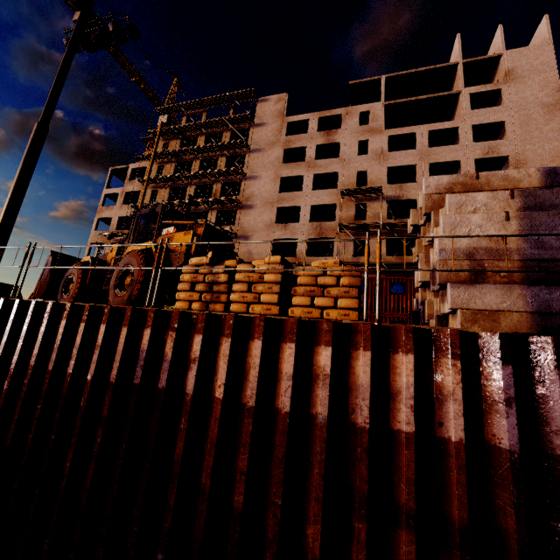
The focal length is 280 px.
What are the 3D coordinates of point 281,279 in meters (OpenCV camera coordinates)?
(0.02, -0.01, 5.29)

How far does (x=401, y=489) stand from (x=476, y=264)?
3.17 m

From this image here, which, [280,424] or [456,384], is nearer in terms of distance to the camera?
[456,384]

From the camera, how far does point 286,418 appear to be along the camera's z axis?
368cm

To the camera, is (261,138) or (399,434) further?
(261,138)

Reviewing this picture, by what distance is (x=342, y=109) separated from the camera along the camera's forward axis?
3366 cm

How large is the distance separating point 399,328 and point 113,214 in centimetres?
4622

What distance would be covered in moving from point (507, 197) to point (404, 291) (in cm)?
1526

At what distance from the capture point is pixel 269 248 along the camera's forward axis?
3162 centimetres

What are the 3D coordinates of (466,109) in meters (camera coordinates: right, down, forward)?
(19.39, -17.66, 29.06)

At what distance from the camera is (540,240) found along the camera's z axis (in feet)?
13.0

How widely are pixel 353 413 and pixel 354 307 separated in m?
1.82

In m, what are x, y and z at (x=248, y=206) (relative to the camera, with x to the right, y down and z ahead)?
(-3.87, -8.86, 33.97)

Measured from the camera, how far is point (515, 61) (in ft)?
94.7

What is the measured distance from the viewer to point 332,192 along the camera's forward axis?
31109mm

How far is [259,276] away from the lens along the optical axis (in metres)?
5.46

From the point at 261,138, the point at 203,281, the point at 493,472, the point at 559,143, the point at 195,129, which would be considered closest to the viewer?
the point at 493,472

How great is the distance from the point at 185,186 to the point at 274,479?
39418mm

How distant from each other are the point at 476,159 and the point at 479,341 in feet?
106

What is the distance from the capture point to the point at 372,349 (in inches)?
142

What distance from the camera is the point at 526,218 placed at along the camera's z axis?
4094mm

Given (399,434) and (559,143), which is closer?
(399,434)

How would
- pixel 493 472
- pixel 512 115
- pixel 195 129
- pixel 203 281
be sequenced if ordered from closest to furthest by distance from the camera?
pixel 493 472, pixel 203 281, pixel 512 115, pixel 195 129
